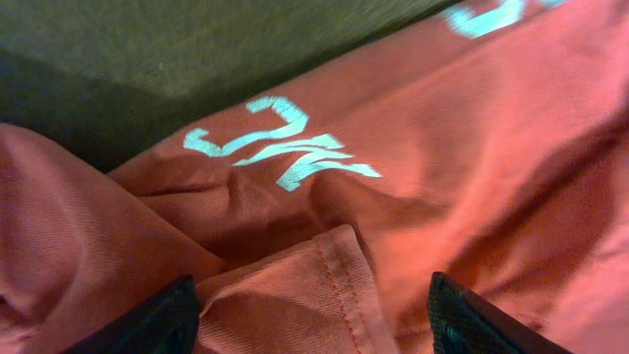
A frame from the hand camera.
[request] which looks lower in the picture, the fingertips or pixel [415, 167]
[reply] In the picture, the fingertips appear lower than pixel [415, 167].
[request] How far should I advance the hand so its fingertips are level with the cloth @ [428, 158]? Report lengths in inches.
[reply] I'd say 1.9 in.
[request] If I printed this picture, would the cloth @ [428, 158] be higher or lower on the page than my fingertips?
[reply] In the picture, the cloth @ [428, 158] appears higher than the fingertips.
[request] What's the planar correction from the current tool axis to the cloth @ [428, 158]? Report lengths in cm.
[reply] The gripper should go 4.7 cm right and 2.2 cm up.
